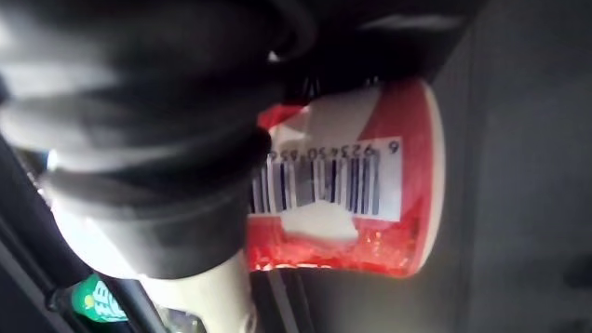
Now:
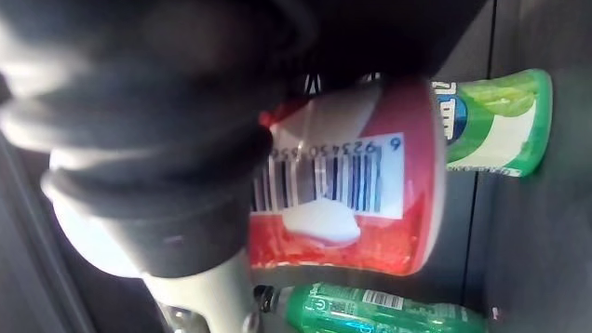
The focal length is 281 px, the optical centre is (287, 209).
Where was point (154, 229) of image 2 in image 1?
on the gripper
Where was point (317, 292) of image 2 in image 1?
hidden
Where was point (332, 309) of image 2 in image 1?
hidden
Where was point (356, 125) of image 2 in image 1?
moved
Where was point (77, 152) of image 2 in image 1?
on the gripper
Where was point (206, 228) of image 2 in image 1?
on the gripper
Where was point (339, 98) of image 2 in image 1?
on the gripper
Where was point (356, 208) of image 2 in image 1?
moved
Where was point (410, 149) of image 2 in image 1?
moved
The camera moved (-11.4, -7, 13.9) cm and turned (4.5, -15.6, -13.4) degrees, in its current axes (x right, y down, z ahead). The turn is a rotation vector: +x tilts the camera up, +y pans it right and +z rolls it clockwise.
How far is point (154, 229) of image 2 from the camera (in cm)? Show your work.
Match in image 1: it moves with the camera, so can't triangulate
Depth by eye ≈ 6.1 cm
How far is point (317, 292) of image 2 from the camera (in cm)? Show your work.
Match in image 1: hidden, so can't triangulate
Depth by eye ≈ 30.2 cm
